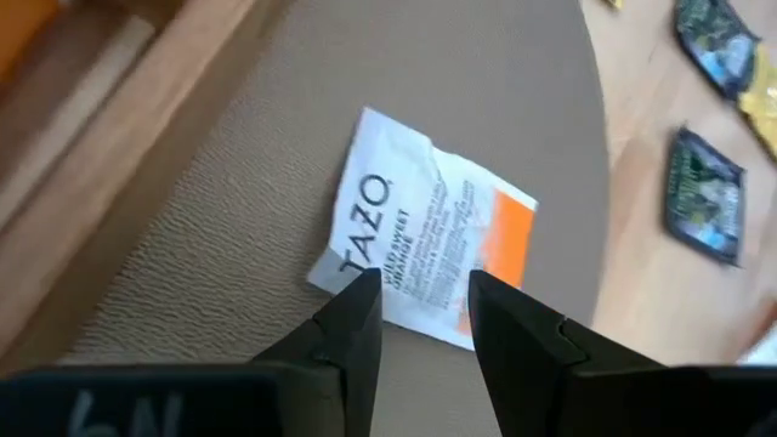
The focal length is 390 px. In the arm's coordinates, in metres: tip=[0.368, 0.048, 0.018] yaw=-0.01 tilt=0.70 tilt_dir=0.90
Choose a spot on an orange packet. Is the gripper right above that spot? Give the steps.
Orange packet: at (427, 248)
Going straight down, the gripper lands at: (398, 291)
Offset right in the image ≈ 0.011 m
Offset up in the image ≈ 0.014 m
Image right, in the arm's axes = (cos(yaw), sin(yaw)) = (cos(-0.01), sin(-0.01)) = (1.000, -0.010)
Image up, in the arm's axes = (-sin(yaw), cos(yaw)) = (0.010, 1.000)
Move = offset right · image right + offset up · image up = 0.011 · (1.000, -0.010) + 0.014 · (0.010, 1.000) = (0.011, 0.014) m
New position = tip + move = (0.368, 0.048) + (0.011, 0.014) = (0.379, 0.062) m
Length of the move = √(0.011² + 0.014²) = 0.018 m
Lined up (within 0.02 m)? 0.018 < 0.02, so yes
